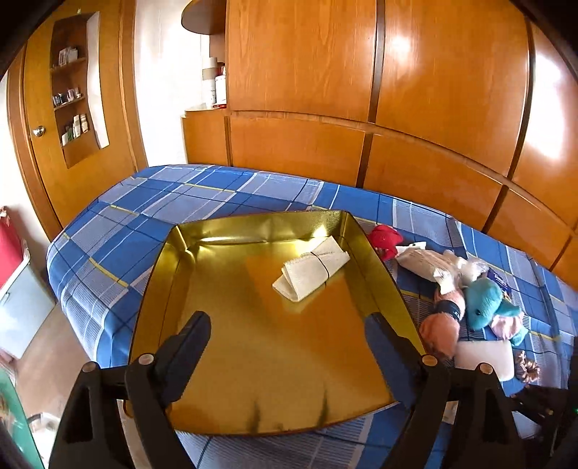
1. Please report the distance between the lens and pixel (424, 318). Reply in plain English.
Close to 0.241m.
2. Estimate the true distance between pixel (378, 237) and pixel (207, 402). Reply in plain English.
Estimated: 0.299m.
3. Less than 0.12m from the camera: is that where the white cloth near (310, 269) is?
No.
